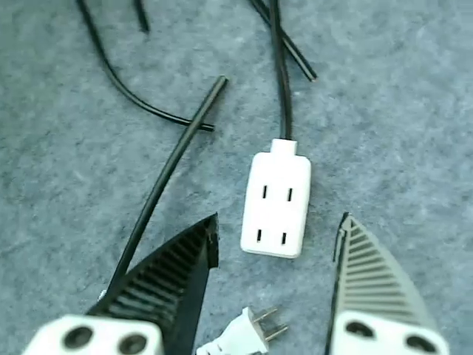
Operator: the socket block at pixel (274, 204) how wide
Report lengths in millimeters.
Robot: Somewhere near 30 millimeters.
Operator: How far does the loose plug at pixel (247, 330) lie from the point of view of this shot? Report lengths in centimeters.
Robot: Approximately 18.0 centimeters.
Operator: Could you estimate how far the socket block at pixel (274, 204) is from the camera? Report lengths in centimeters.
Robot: The camera is 16.0 centimeters from the socket block at pixel (274, 204).
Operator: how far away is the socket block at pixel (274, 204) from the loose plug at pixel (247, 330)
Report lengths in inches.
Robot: About 2.9 inches.
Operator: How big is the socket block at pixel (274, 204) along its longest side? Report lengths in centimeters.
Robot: Roughly 5.7 centimeters.
